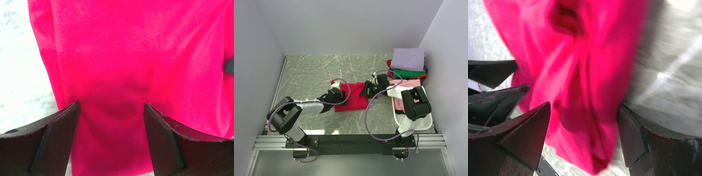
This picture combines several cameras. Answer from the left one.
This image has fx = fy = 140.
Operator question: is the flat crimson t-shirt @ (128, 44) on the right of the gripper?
yes

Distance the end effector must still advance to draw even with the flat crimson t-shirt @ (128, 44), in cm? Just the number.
4.6

